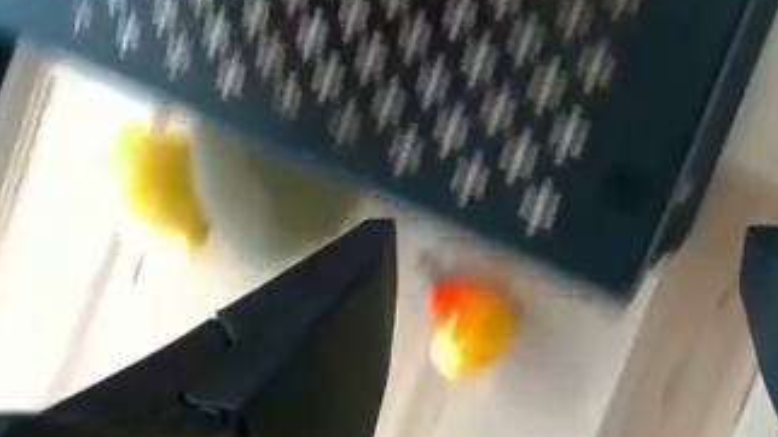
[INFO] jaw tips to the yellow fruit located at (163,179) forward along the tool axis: 7 inches
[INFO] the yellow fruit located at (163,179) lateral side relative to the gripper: Left
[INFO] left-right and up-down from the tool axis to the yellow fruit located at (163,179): 6 inches left; 3 inches down
